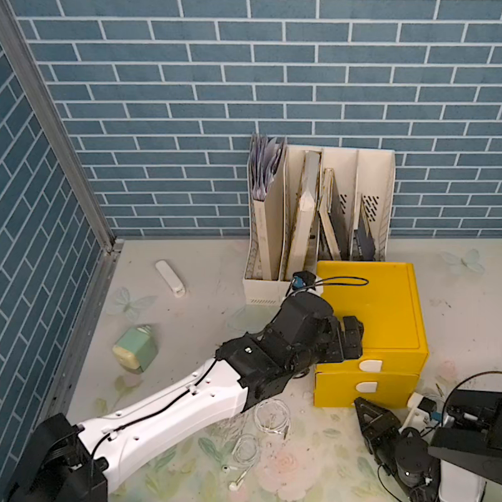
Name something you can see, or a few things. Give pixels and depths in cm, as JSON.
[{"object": "white rectangular small device", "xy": [177, 288], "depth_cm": 109.5}]
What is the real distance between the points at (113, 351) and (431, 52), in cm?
86.8
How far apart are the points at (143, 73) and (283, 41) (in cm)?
29.0
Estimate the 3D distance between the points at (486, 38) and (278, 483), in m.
0.921
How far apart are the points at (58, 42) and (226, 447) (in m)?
0.837
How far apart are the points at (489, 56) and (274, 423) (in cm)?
83.5
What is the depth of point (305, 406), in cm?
93.0
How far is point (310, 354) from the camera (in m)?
0.663
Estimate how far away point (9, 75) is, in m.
0.877
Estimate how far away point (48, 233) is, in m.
1.003
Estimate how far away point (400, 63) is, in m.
0.912
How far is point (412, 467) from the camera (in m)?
0.693
